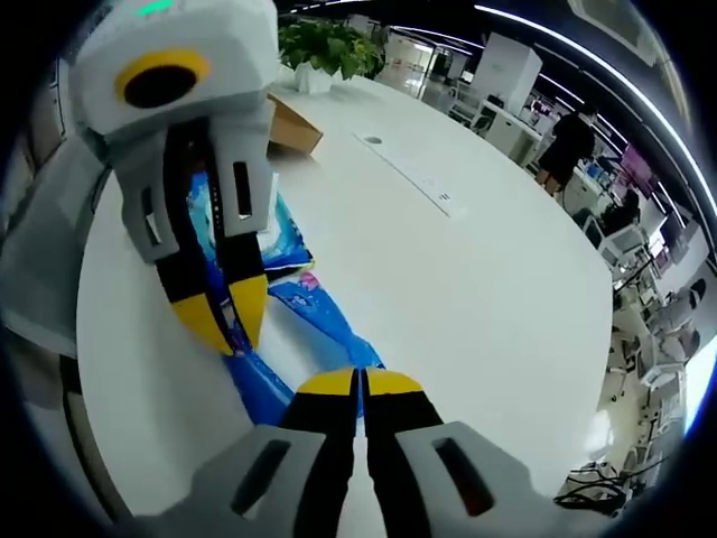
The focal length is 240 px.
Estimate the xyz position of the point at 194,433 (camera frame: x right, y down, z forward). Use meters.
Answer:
(-0.136, 0.140, 0.120)

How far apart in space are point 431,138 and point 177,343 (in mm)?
696

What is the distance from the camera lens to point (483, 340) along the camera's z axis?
0.755 ft

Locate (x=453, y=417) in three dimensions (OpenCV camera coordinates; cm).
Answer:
(8.8, 14.3, 17.4)

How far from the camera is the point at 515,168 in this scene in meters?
0.640

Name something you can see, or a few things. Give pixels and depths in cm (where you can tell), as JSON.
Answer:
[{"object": "brown cardboard box", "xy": [294, 127], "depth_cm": 29.3}, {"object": "potted plant", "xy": [324, 46]}, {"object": "packet", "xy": [324, 319], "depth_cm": 15.4}, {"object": "flush cable hatch", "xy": [409, 167]}, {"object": "table", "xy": [471, 281], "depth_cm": 27.8}]

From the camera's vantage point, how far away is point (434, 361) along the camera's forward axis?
0.207 m

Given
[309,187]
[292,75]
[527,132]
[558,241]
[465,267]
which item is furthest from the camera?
[527,132]

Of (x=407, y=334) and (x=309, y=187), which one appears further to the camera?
(x=309, y=187)

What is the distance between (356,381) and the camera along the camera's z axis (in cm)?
9.9

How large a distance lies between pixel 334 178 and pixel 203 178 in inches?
7.68

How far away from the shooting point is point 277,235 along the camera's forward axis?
220 millimetres

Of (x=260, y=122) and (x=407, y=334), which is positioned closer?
(x=260, y=122)

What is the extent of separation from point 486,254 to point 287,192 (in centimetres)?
30.3

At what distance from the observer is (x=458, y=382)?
0.197 metres

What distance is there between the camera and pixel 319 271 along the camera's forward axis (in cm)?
24.2

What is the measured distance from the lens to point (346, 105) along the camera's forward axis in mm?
615

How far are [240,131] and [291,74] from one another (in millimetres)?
1304
